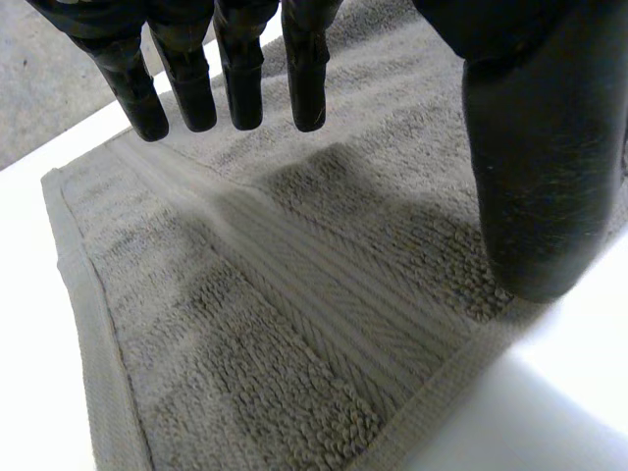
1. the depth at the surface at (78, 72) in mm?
Close to 586 millimetres.
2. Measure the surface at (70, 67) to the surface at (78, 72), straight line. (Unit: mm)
I get 11 millimetres.
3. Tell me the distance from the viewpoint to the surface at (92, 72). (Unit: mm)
Close to 596 millimetres.
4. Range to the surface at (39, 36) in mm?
I'd estimate 548 millimetres.
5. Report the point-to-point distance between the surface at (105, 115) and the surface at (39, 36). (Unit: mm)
Around 133 millimetres.
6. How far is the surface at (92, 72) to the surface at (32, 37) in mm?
roughly 80 millimetres
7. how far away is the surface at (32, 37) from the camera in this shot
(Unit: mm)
It's roughly 544 millimetres from the lens.
